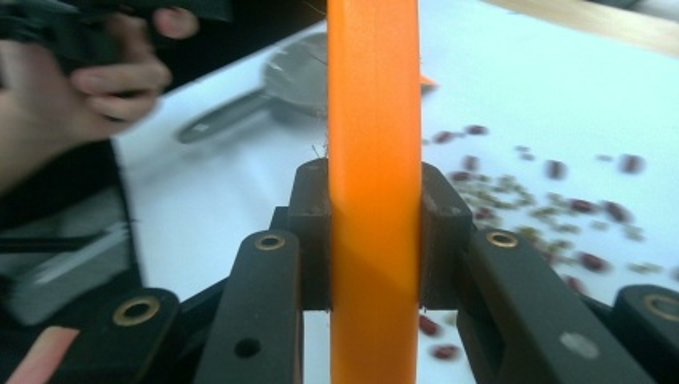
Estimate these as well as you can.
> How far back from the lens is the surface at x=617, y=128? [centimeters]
28.2 cm.
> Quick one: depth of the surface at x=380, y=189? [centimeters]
7.0 cm.
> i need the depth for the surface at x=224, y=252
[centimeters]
28.1 cm.
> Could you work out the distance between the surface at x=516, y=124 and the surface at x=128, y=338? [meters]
0.327 m.
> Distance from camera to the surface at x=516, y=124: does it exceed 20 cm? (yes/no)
Yes.
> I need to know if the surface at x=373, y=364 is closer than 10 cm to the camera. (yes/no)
Yes.
